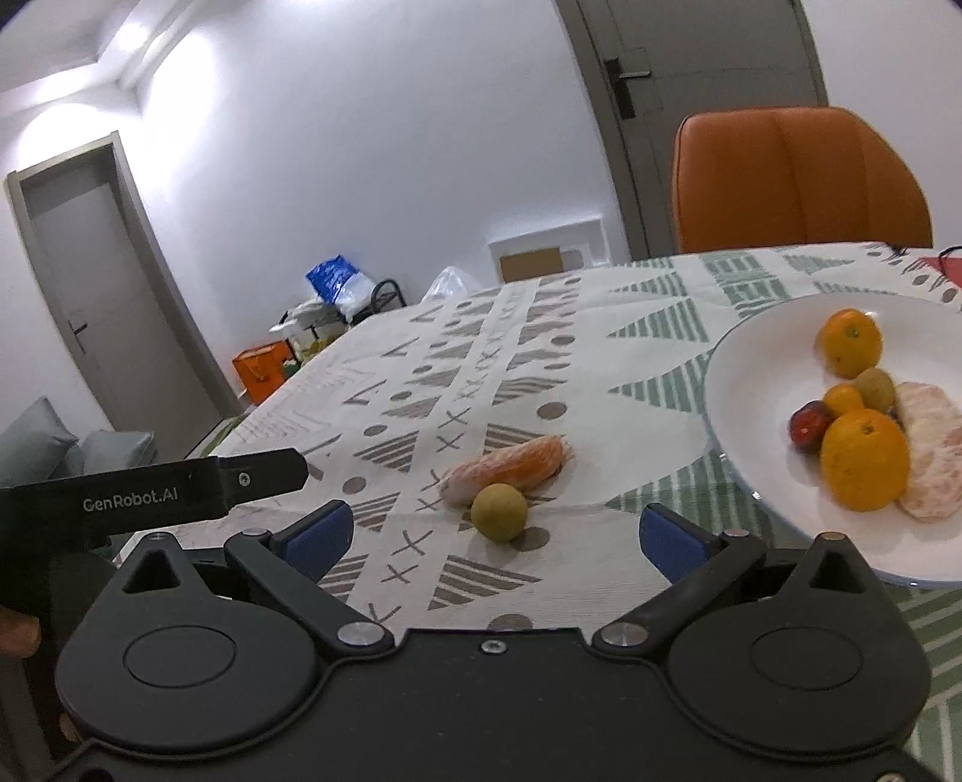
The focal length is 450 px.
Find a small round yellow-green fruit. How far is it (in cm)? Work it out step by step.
Location: (499, 509)
Opposite edges: (487, 538), (512, 487)
Size in the image = √((512 - 487)² + (538 - 487)²) = 57 px
True size ≈ 2.6 cm
Depth = focal length × true size / size in the image = 450 × 2.6 / 57 = 20.5 cm
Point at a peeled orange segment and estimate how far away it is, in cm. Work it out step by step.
Location: (526, 465)
Opposite edges: (439, 491), (565, 454)
Size in the image = √((565 - 439)² + (491 - 454)²) = 131 px
True size ≈ 6.7 cm
Depth = focal length × true size / size in the image = 450 × 6.7 / 131 = 23.0 cm
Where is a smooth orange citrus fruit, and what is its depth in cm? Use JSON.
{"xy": [843, 397], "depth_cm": 16.2}
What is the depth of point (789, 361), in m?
0.209
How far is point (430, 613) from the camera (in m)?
0.175
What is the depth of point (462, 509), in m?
0.226
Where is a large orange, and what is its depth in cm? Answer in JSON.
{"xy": [863, 457], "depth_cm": 12.3}
